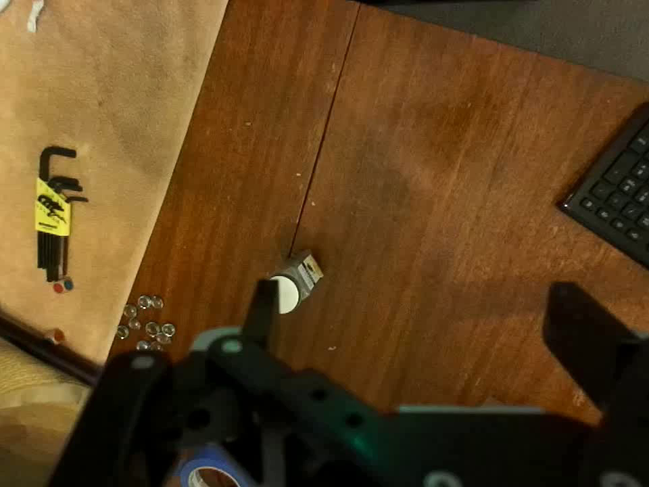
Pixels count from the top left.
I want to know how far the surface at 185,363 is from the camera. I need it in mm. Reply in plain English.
Its depth is about 116mm.
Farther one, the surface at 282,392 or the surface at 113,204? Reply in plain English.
The surface at 113,204 is further.
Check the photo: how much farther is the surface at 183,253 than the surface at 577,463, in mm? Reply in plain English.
The gap is 589mm.
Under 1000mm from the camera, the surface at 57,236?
Yes
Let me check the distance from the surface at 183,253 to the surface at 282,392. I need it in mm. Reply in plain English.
Just about 606mm.
